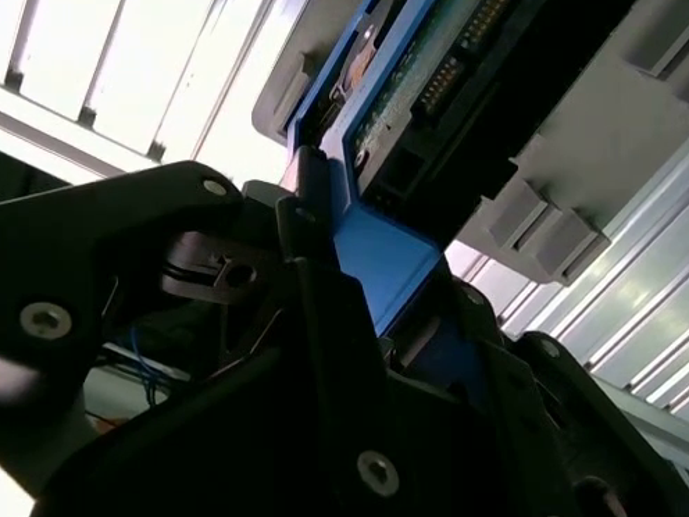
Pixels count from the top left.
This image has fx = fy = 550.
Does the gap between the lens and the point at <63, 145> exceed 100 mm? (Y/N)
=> Y
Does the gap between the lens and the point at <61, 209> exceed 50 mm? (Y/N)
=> Y
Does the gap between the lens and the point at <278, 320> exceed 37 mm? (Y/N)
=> Y
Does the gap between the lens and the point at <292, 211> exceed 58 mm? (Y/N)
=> Y
